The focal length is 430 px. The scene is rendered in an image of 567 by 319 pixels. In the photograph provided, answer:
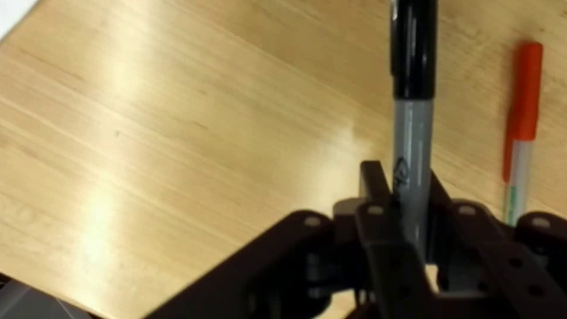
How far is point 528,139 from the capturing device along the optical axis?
18.3 centimetres

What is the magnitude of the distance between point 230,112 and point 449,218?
0.396 feet

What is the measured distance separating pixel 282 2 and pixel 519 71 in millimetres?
106

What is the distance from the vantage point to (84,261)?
257 mm

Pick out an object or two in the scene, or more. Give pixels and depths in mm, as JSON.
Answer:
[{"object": "red-orange pen", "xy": [526, 92], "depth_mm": 176}, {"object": "black cap", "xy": [415, 44], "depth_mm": 127}]

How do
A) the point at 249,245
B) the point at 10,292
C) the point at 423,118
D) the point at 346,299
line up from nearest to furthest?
the point at 249,245 → the point at 423,118 → the point at 346,299 → the point at 10,292

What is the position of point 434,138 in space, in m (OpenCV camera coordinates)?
(0.072, -0.010, 0.200)

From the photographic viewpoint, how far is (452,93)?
0.191m

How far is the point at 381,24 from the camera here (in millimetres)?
183

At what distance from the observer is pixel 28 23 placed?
0.206 metres

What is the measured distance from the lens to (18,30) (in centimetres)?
20.8

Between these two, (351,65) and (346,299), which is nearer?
(351,65)

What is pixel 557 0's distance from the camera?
170 millimetres

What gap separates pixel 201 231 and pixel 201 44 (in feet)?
0.329

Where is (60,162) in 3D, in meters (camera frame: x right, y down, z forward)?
(-0.114, 0.001, 0.234)

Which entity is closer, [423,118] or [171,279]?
[423,118]

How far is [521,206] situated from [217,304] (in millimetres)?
168

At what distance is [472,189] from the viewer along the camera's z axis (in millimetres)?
208
